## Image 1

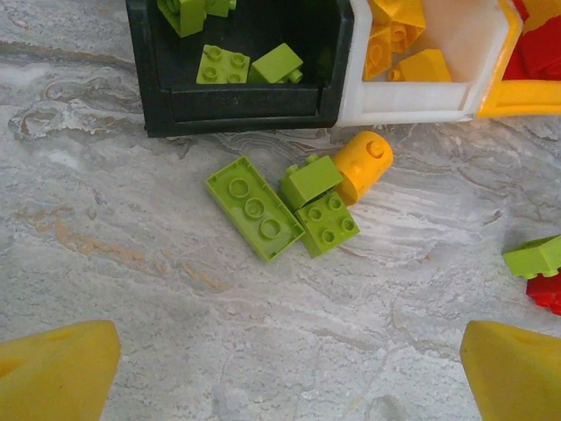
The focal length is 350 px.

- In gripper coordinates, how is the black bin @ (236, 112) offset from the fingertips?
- 3.2 cm left, 3.6 cm up and 14.3 cm forward.
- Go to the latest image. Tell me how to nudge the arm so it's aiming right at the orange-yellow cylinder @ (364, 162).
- 4.9 cm right and 0.3 cm up.
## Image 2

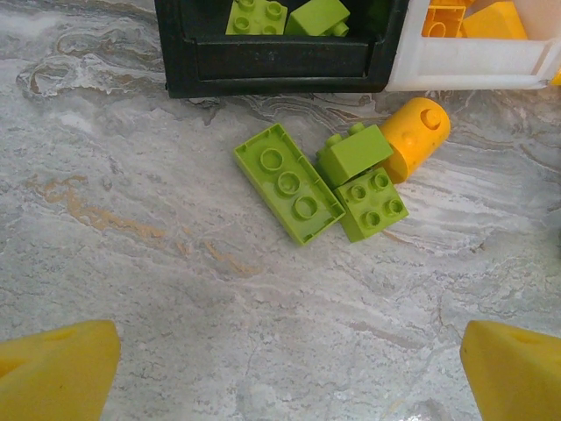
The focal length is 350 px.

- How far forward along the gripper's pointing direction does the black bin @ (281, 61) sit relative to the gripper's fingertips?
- 12.2 cm.
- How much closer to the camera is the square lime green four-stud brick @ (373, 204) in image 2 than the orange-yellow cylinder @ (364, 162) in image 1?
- 3.8 cm.
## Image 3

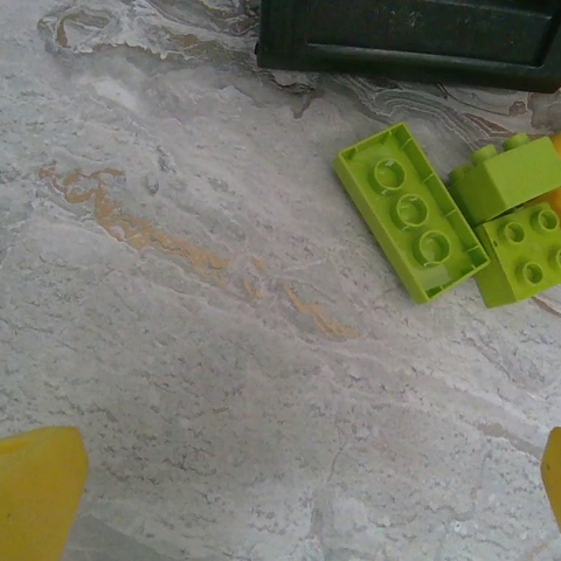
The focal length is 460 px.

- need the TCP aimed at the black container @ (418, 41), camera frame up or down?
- Up.
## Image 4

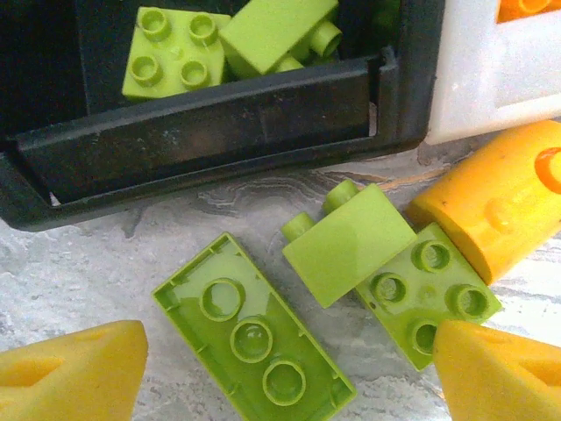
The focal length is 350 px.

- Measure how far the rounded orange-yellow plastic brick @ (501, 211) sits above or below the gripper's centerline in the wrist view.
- 3.2 cm up.
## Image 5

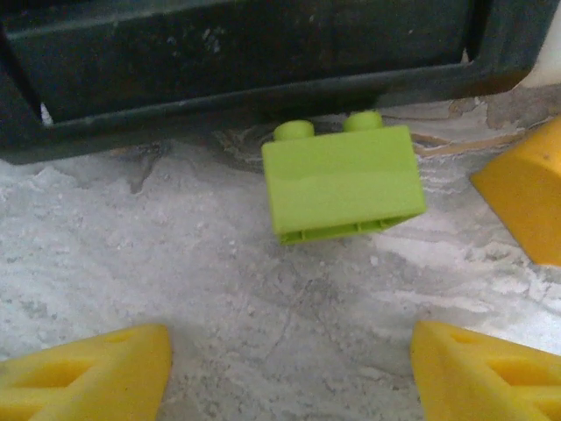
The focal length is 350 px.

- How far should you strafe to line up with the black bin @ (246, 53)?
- 0.9 cm left.
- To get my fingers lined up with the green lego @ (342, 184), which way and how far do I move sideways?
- 1.0 cm right.
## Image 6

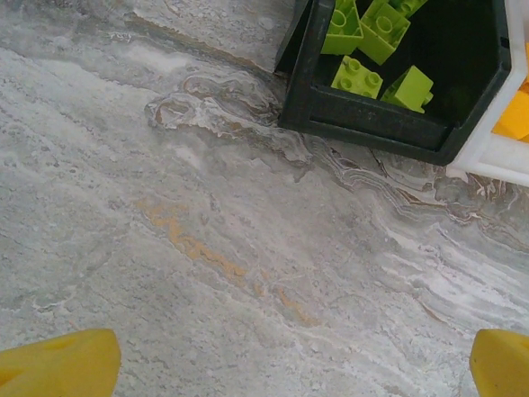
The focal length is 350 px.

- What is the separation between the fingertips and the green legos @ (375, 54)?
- 23.1 cm.
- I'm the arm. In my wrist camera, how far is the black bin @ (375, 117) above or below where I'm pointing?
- 3.5 cm up.
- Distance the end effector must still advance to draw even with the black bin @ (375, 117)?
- 14.5 cm.
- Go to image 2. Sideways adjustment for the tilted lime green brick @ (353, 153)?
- 3.3 cm right.
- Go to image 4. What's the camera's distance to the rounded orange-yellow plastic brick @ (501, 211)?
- 9.2 cm.
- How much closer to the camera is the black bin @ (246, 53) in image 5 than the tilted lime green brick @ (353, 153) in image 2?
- 10.9 cm.
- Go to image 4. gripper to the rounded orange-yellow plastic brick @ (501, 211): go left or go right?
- Right.
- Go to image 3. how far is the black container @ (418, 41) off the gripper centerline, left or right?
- 3.7 cm right.
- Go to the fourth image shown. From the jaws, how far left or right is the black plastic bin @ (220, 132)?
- 1.8 cm left.
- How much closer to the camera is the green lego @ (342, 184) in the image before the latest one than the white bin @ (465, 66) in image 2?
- 13.2 cm.
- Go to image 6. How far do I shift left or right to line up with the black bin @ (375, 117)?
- 4.8 cm right.
